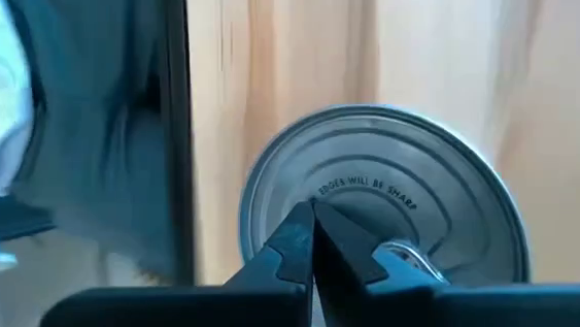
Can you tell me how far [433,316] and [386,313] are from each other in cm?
1.4

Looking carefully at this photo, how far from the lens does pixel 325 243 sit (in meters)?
0.085

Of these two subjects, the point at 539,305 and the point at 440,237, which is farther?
the point at 440,237

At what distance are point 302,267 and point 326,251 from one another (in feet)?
0.070

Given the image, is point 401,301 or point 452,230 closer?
point 401,301

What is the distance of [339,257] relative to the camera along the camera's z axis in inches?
2.91

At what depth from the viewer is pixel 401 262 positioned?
67 mm

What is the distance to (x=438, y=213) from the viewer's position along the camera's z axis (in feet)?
0.327

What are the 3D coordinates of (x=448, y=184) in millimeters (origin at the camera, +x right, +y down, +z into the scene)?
(46, 6, 99)

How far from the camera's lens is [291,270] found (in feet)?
0.208

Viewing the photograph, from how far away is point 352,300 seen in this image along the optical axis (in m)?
0.067

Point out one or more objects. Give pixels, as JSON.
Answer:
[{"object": "silver-topped tin", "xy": [383, 195]}]

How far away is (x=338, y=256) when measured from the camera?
7.5cm

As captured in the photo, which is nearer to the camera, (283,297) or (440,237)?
(283,297)

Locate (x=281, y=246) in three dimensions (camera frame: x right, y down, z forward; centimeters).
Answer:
(-0.2, 1.8, 7.3)

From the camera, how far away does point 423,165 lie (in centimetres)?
10.1

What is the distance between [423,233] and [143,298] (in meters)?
0.087
